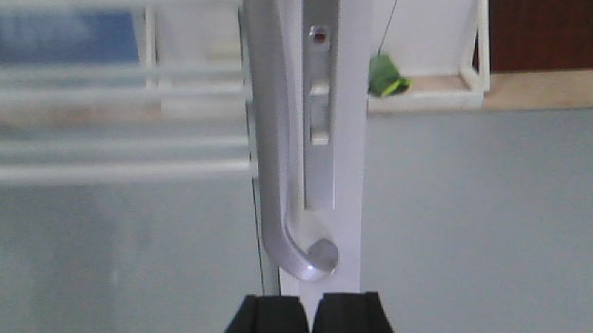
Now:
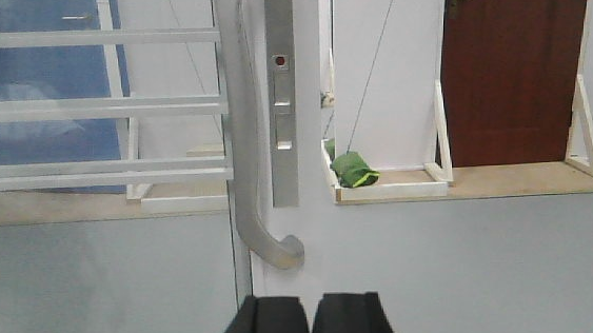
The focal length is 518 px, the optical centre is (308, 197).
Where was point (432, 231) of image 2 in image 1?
[463, 148]
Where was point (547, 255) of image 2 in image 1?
[586, 177]
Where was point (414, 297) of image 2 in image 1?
[441, 222]
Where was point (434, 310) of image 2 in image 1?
[461, 237]
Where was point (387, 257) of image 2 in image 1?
[414, 177]
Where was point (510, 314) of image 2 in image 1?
[541, 243]
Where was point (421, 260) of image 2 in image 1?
[451, 181]
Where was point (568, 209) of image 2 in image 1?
out of view
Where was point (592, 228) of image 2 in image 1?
out of view
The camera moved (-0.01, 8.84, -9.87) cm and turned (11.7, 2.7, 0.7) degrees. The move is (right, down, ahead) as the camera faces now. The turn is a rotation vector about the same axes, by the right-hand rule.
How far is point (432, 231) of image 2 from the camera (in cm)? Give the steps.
Match in image 1: (463, 148)
Lens distortion: small
Without the rotation = (463, 148) rotated by (-11.7, -2.7, -0.7) degrees = (437, 252)
Parallax in y = 252 − 231 = 21 px
Pixels from centre = 252 − 197 = 55 px
Depth = (focal length × move down − pixels from centre × move ahead) / parallax = (518 × 8.84 − 55 × (-9.87)) / 21 = (4579.12 − (-542.85)) / 21 = 5121.97 / 21 = 243.9 cm
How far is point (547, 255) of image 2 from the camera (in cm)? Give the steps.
Match in image 1: (586, 177)
Lens distortion: small
Without the rotation = (586, 177) rotated by (-11.7, -2.7, -0.7) degrees = (559, 280)
Parallax in y = 280 − 255 = 25 px
Pixels from centre = 280 − 197 = 83 px
Depth = (focal length × move down − pixels from centre × move ahead) / parallax = (518 × 8.84 − 83 × (-9.87)) / 25 = (4579.12 − (-819.21)) / 25 = 5398.33 / 25 = 215.9 cm
